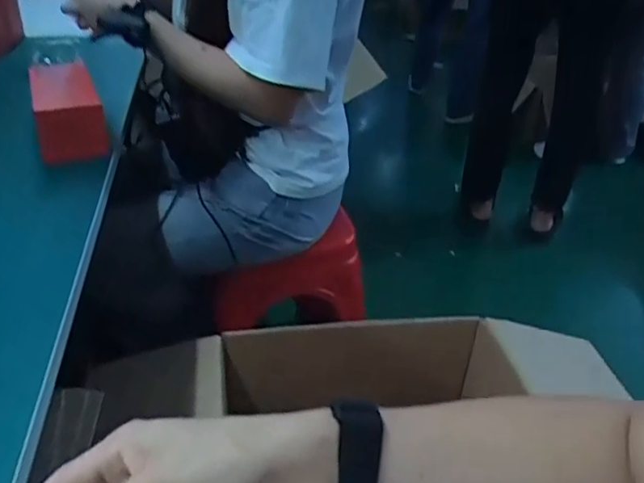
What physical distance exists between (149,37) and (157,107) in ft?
0.45

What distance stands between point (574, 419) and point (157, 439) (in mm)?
246

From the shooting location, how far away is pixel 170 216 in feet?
2.94

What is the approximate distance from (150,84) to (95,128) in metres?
0.20

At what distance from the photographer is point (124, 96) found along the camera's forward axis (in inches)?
34.83

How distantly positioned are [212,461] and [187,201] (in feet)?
2.16

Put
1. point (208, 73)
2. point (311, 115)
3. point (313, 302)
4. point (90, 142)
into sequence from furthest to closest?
point (313, 302), point (311, 115), point (208, 73), point (90, 142)

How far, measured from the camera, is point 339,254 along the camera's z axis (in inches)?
43.46

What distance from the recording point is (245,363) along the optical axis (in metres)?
0.98

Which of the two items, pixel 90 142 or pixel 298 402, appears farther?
pixel 298 402

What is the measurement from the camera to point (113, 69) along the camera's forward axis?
2.816 ft

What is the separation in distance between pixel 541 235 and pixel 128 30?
5.524ft

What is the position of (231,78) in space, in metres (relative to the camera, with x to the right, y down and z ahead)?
(-0.119, -0.213, 0.757)

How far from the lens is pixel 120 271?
0.88 meters

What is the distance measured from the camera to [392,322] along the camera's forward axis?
1005mm

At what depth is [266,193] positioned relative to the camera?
0.91m

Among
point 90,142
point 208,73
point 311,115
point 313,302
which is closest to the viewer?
point 90,142

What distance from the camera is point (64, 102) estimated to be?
0.68 meters

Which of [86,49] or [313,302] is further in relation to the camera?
[313,302]

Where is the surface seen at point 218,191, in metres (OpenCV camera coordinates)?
(-0.162, -0.078, 0.906)

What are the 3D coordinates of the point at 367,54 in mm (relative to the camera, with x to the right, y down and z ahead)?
(117, -487, 1525)

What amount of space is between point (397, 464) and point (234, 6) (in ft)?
1.98

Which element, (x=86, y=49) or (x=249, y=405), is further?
(x=249, y=405)
